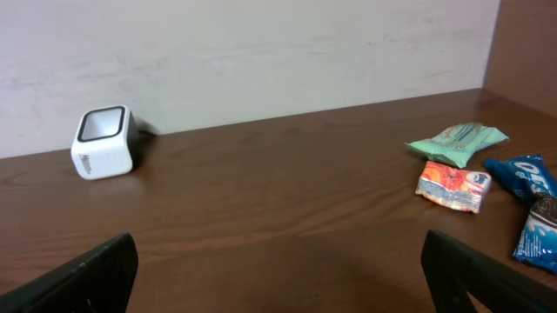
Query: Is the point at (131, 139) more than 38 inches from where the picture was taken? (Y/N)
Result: N
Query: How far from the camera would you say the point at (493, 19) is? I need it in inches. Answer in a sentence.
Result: Relative to the camera, the point at (493, 19) sits at a depth of 22.6 inches.
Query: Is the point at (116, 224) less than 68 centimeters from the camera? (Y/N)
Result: Y
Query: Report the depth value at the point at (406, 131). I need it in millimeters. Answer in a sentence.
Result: The distance between the lens and the point at (406, 131) is 509 millimeters.
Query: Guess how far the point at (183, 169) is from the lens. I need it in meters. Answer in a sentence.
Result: The z-distance from the camera to the point at (183, 169) is 0.478 meters.
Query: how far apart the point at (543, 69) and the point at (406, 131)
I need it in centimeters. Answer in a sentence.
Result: The distance separating the point at (543, 69) and the point at (406, 131) is roughly 27.2 centimeters.
